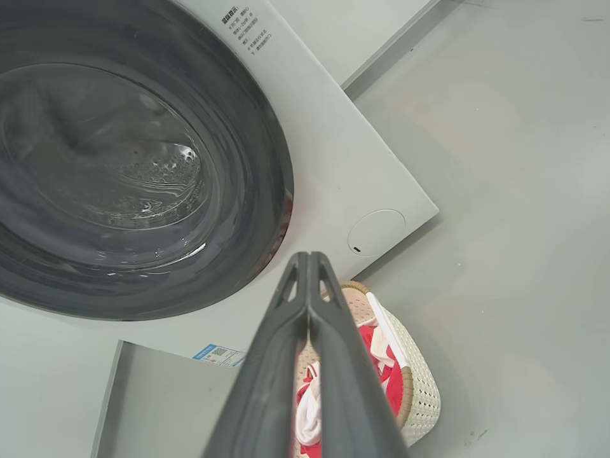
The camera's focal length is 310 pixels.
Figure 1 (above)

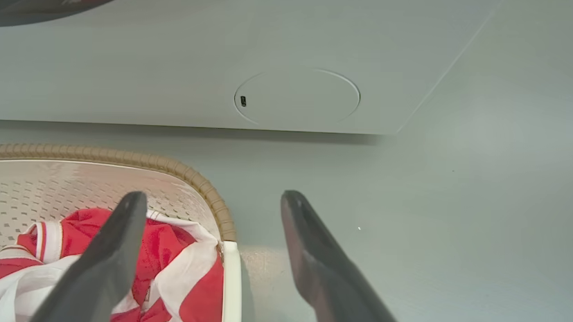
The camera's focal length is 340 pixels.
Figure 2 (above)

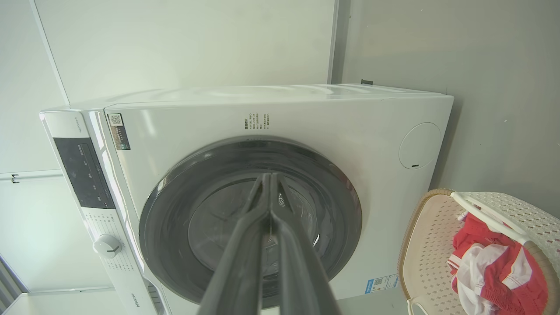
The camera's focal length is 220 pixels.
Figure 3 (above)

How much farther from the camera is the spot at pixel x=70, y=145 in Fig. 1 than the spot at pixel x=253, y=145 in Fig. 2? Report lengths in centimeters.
5.9 cm
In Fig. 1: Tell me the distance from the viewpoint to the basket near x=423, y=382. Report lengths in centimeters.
~35.9 cm
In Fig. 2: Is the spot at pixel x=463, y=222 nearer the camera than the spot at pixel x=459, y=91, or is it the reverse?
the spot at pixel x=463, y=222
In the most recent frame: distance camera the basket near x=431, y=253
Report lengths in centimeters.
~47.1 cm
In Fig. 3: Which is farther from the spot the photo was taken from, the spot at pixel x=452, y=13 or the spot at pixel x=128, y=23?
the spot at pixel x=128, y=23
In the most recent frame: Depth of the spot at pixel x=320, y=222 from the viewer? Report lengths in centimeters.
~50.5 cm
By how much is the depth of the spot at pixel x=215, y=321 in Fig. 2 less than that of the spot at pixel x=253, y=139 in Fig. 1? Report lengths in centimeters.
16.0 cm
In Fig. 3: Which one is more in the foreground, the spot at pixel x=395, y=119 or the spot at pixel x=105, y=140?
the spot at pixel x=105, y=140
